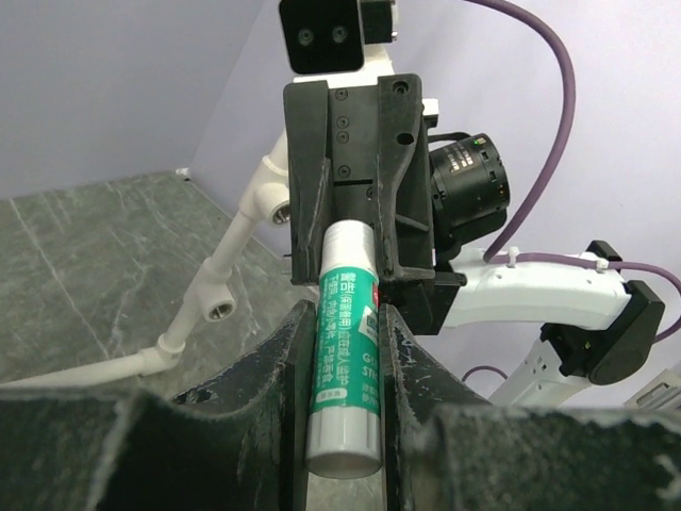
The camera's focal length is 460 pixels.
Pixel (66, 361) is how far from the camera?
56.4 cm

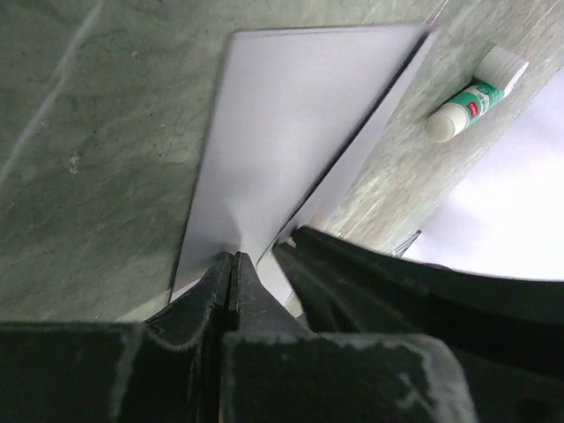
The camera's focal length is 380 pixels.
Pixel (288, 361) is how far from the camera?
3.2 cm

